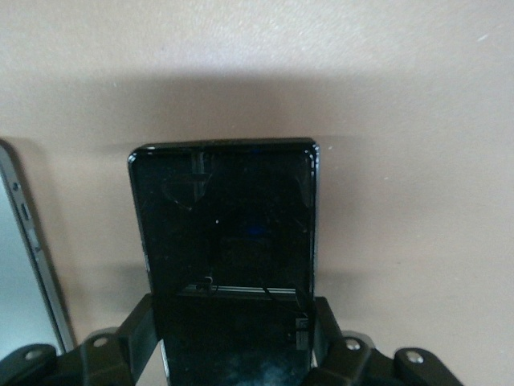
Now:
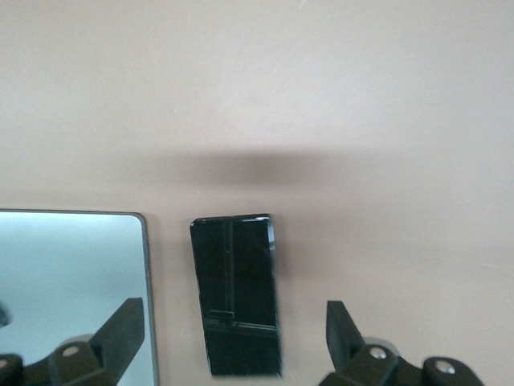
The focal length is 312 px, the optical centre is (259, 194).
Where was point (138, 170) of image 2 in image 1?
out of view
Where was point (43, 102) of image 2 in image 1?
out of view
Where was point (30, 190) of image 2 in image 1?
out of view
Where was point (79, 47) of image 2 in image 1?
out of view
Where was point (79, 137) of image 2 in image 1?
out of view
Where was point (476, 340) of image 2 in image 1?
out of view
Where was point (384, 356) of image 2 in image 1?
on the gripper
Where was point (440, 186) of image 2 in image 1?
out of view
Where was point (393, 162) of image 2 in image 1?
out of view
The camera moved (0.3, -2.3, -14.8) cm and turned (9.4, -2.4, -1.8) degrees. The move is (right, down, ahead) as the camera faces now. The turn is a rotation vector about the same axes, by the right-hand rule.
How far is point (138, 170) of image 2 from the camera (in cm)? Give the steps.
In image 1: out of view, so can't triangulate
Estimated depth ≈ 27.9 cm
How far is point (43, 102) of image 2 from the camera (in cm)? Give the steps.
In image 1: out of view, so can't triangulate
Estimated depth ≈ 27.4 cm
